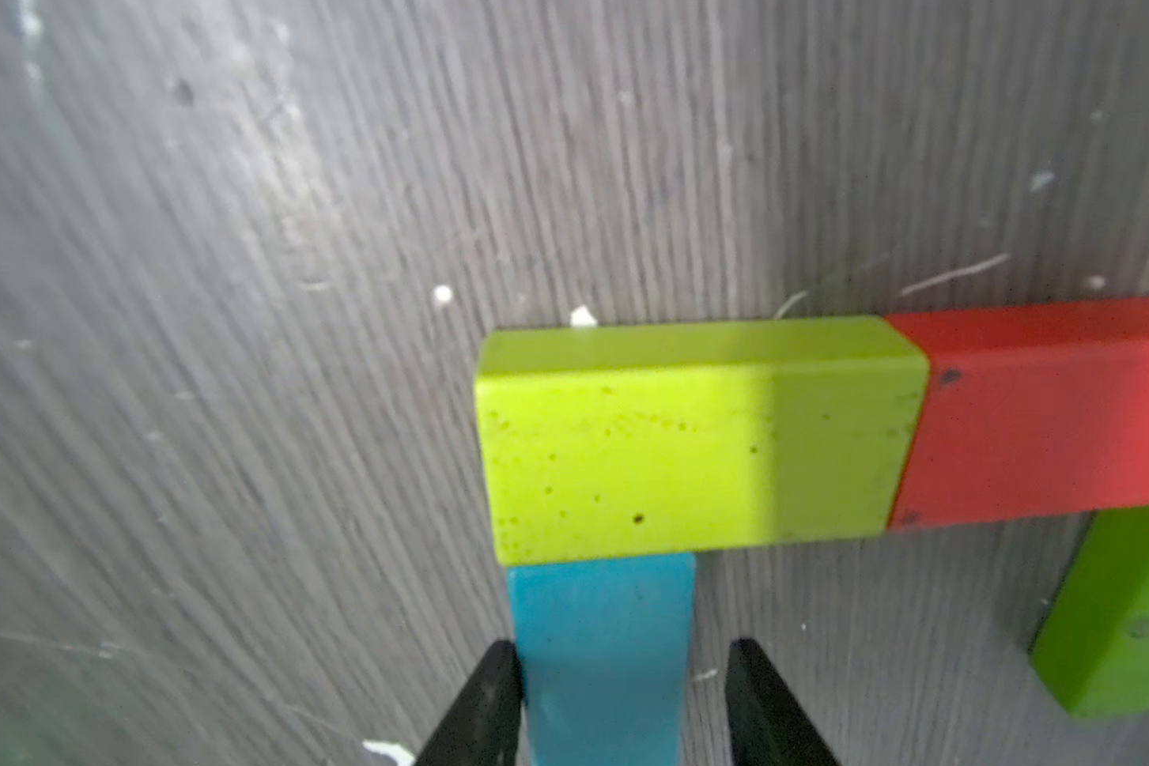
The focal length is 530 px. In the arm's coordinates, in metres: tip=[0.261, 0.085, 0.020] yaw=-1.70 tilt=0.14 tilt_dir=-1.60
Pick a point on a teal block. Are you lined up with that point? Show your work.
Teal block: pixel (600, 673)
Going straight down, the gripper lands at: (636, 665)
Error right in the picture ≈ -0.007 m
Error up in the picture ≈ 0.005 m
Picture right, in the arm's axes = (cos(yaw), sin(yaw)) = (cos(-1.70), sin(-1.70)) = (-0.129, -0.992)
Picture up, in the arm's axes = (-sin(yaw), cos(yaw)) = (0.992, -0.129)
Move = error right × picture right + error up × picture up = -0.007 × (-0.129, -0.992) + 0.005 × (0.992, -0.129) = (0.006, 0.006) m
New position = tip + move = (0.261, 0.085) + (0.006, 0.006) = (0.267, 0.091) m
Distance to move = √(0.006² + 0.006²) = 0.008 m
Lined up (within 0.02 m)? 0.008 < 0.02, so yes
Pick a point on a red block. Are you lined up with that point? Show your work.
Red block: pixel (1134, 410)
Going straight down, the gripper lands at: (636, 665)
Error right in the picture ≈ 0.071 m
Error up in the picture ≈ 0.050 m
Picture right, in the arm's axes = (cos(yaw), sin(yaw)) = (cos(-1.70), sin(-1.70)) = (-0.129, -0.992)
Picture up, in the arm's axes = (-sin(yaw), cos(yaw)) = (0.992, -0.129)
Move = error right × picture right + error up × picture up = 0.071 × (-0.129, -0.992) + 0.050 × (0.992, -0.129) = (0.040, -0.077) m
New position = tip + move = (0.261, 0.085) + (0.040, -0.077) = (0.301, 0.008) m
Distance to move = √(0.040² + (-0.077)²) = 0.087 m
Lined up (within 0.02 m)? 0.087 ≥ 0.02, so no
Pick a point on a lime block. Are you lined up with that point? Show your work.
Lime block: pixel (691, 434)
Going straight down, the gripper lands at: (636, 665)
Error right in the picture ≈ 0.007 m
Error up in the picture ≈ 0.049 m
Picture right, in the arm's axes = (cos(yaw), sin(yaw)) = (cos(-1.70), sin(-1.70)) = (-0.129, -0.992)
Picture up, in the arm's axes = (-sin(yaw), cos(yaw)) = (0.992, -0.129)
Move = error right × picture right + error up × picture up = 0.007 × (-0.129, -0.992) + 0.049 × (0.992, -0.129) = (0.048, -0.013) m
New position = tip + move = (0.261, 0.085) + (0.048, -0.013) = (0.309, 0.072) m
Distance to move = √(0.048² + (-0.013)²) = 0.050 m
Lined up (within 0.02 m)? 0.050 ≥ 0.02, so no
